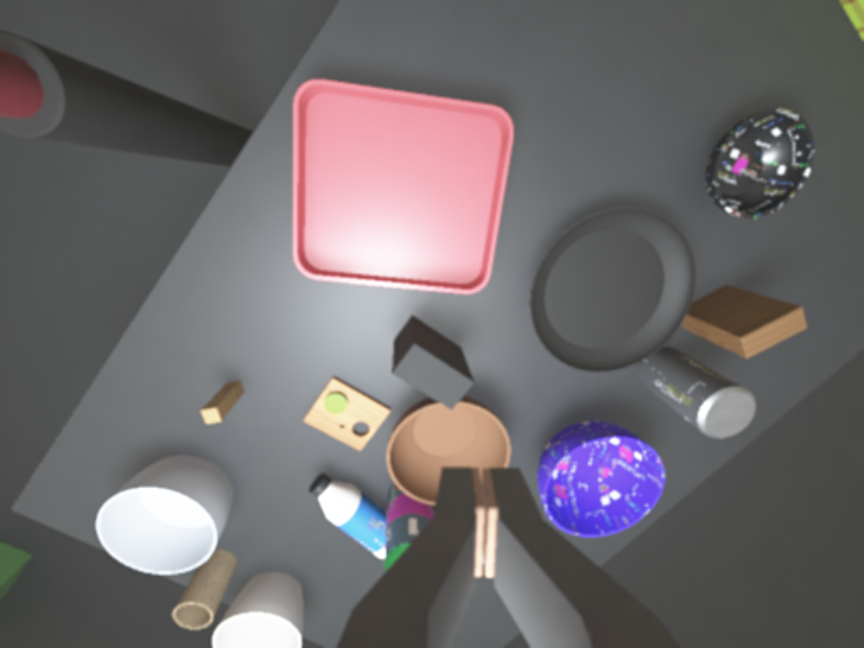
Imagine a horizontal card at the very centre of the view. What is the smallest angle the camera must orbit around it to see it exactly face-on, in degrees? 20 degrees
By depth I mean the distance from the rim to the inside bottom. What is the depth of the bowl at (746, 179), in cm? 3.5 cm
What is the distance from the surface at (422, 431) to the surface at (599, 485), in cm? 28.1 cm
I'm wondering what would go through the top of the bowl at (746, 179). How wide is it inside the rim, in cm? 10.3 cm
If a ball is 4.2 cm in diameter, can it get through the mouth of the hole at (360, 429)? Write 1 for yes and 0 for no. 0
